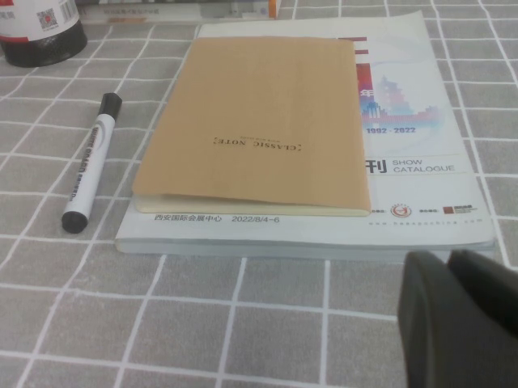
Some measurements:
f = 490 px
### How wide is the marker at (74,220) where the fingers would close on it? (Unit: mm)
15mm.

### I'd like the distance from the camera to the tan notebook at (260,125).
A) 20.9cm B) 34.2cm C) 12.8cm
B

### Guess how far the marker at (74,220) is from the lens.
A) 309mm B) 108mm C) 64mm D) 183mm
A

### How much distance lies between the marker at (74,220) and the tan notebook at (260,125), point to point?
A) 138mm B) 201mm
A

